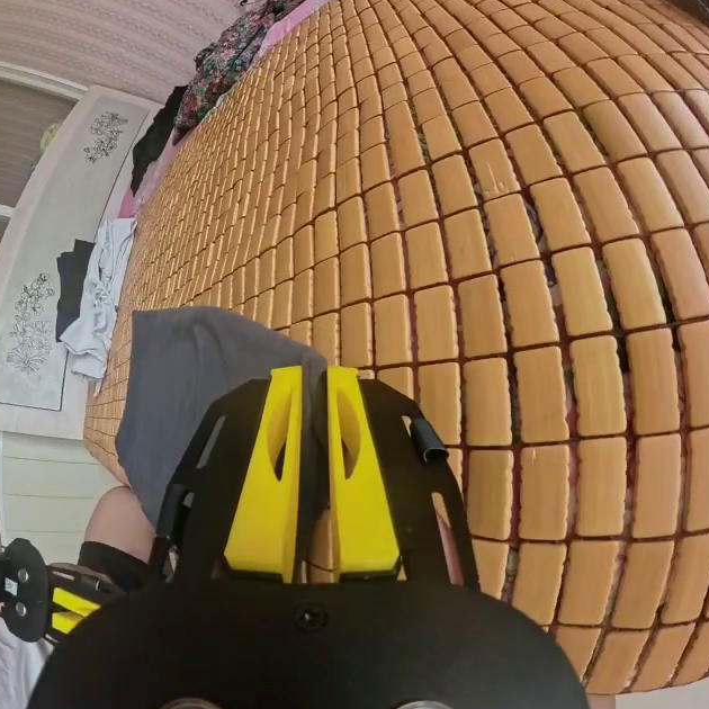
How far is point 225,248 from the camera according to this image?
33.7 cm

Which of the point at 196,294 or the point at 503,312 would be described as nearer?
the point at 503,312

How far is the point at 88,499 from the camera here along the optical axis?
100.4cm

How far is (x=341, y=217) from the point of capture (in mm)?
213

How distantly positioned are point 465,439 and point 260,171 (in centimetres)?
35.8

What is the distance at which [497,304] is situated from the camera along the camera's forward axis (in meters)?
0.140

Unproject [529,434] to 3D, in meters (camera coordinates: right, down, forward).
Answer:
(0.075, 0.033, 0.121)

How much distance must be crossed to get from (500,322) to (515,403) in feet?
0.121

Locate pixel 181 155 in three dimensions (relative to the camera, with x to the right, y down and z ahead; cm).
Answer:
(-42.8, -52.5, 64.6)

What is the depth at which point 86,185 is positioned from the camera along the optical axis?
1016 millimetres

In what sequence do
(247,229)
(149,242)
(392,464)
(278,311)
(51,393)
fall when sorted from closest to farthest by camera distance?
1. (392,464)
2. (278,311)
3. (247,229)
4. (149,242)
5. (51,393)

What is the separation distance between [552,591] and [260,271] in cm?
29.7

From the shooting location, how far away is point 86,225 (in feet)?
3.365

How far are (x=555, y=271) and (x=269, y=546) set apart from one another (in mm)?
149

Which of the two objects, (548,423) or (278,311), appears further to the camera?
(278,311)

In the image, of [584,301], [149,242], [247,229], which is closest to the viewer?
[584,301]

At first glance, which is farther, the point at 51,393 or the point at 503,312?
the point at 51,393

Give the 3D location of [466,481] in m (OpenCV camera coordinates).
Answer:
(0.052, 0.057, 0.134)

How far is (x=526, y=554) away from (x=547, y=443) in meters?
0.048

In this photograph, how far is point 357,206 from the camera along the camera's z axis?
20.5cm

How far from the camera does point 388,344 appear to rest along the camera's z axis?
17.2 cm

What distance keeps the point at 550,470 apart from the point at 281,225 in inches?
10.32

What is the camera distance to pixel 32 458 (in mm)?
836
